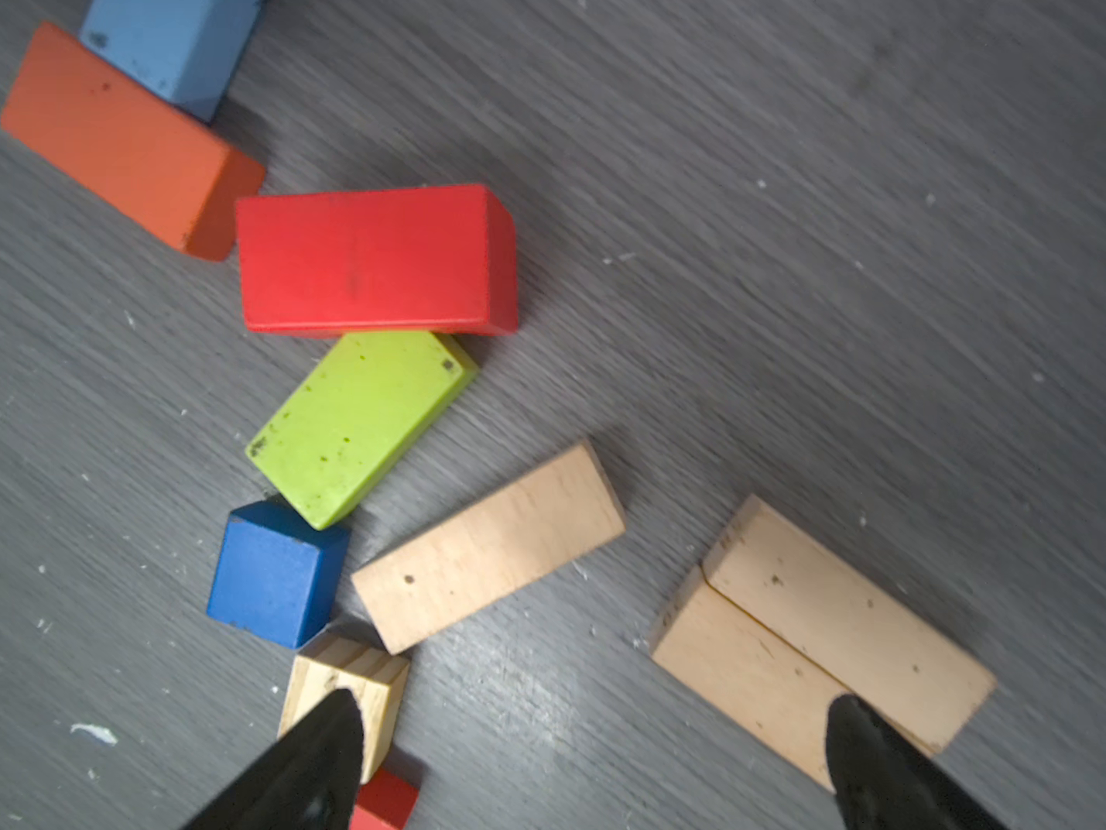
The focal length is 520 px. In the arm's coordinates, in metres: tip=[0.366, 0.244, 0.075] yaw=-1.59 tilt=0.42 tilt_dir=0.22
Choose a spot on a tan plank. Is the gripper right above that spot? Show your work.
Tan plank: at (551, 516)
Where the gripper would land: (615, 592)
Offset right in the picture ≈ -0.016 m
Offset up in the picture ≈ 0.024 m
Picture right, in the arm's axes = (cos(yaw), sin(yaw)) = (cos(-1.59), sin(-1.59)) = (-0.019, -1.000)
Picture up, in the arm's axes = (-sin(yaw), cos(yaw)) = (1.000, -0.019)
Move = offset right · picture right + offset up · picture up = -0.016 · (-0.019, -1.000) + 0.024 · (1.000, -0.019) = (0.024, 0.016) m
Target = tip + move = (0.366, 0.244) + (0.024, 0.016) = (0.390, 0.260) m
Length of the move = √(0.024² + 0.016²) = 0.029 m
Lined up (within 0.02 m)? 0.029 ≥ 0.02, so no
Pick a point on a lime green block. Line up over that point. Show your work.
Lime green block: at (386, 381)
Where the gripper would land: (615, 592)
Offset right in the picture ≈ -0.059 m
Offset up in the picture ≈ 0.057 m
Picture right, in the arm's axes = (cos(yaw), sin(yaw)) = (cos(-1.59), sin(-1.59)) = (-0.019, -1.000)
Picture up, in the arm's axes = (-sin(yaw), cos(yaw)) = (1.000, -0.019)
Move = offset right · picture right + offset up · picture up = -0.059 · (-0.019, -1.000) + 0.057 · (1.000, -0.019) = (0.058, 0.058) m
Target = tip + move = (0.366, 0.244) + (0.058, 0.058) = (0.424, 0.302) m
Length of the move = √(0.058² + 0.058²) = 0.082 m
Lined up already (within 0.02 m)? 0.082 ≥ 0.02, so no
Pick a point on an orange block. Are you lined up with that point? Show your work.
Orange block: at (81, 113)
Where the gripper would land: (615, 592)
Offset right in the picture ≈ -0.139 m
Offset up in the picture ≈ 0.123 m
Picture right, in the arm's axes = (cos(yaw), sin(yaw)) = (cos(-1.59), sin(-1.59)) = (-0.019, -1.000)
Picture up, in the arm's axes = (-sin(yaw), cos(yaw)) = (1.000, -0.019)
Move = offset right · picture right + offset up · picture up = -0.139 · (-0.019, -1.000) + 0.123 · (1.000, -0.019) = (0.126, 0.137) m
Target = tip + move = (0.366, 0.244) + (0.126, 0.137) = (0.492, 0.381) m
Length of the move = √(0.126² + 0.137²) = 0.186 m
Lined up (within 0.02 m)? 0.186 ≥ 0.02, so no
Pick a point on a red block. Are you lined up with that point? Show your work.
Red block: at (402, 258)
Where the gripper would land: (615, 592)
Offset right in the picture ≈ -0.047 m
Offset up in the picture ≈ 0.083 m
Picture right, in the arm's axes = (cos(yaw), sin(yaw)) = (cos(-1.59), sin(-1.59)) = (-0.019, -1.000)
Picture up, in the arm's axes = (-sin(yaw), cos(yaw)) = (1.000, -0.019)
Move = offset right · picture right + offset up · picture up = -0.047 · (-0.019, -1.000) + 0.083 · (1.000, -0.019) = (0.084, 0.045) m
Target = tip + move = (0.366, 0.244) + (0.084, 0.045) = (0.450, 0.289) m
Length of the move = √(0.084² + 0.045²) = 0.095 m
Lined up (within 0.02 m)? 0.095 ≥ 0.02, so no
